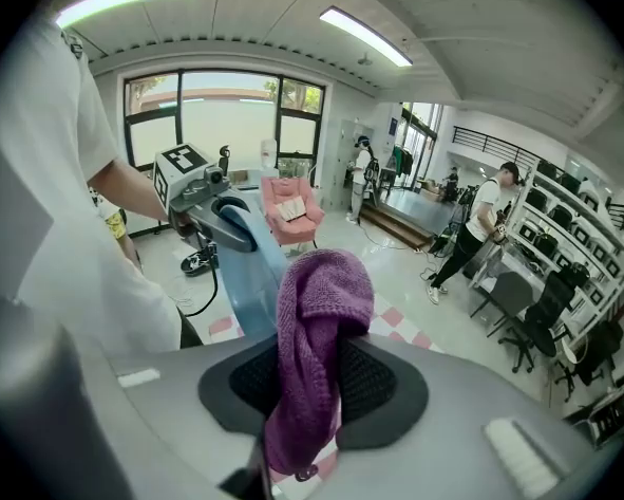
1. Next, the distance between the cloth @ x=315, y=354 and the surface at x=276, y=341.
2.5 centimetres.
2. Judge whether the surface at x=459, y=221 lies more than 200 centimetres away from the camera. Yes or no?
No.
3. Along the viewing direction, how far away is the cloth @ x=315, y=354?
8.6 centimetres.
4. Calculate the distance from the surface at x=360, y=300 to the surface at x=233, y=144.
331.6 centimetres.
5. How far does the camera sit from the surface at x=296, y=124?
270.5 centimetres.
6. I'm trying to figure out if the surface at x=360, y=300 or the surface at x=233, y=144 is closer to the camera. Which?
The surface at x=360, y=300.
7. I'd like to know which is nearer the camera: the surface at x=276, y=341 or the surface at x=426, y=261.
The surface at x=276, y=341.
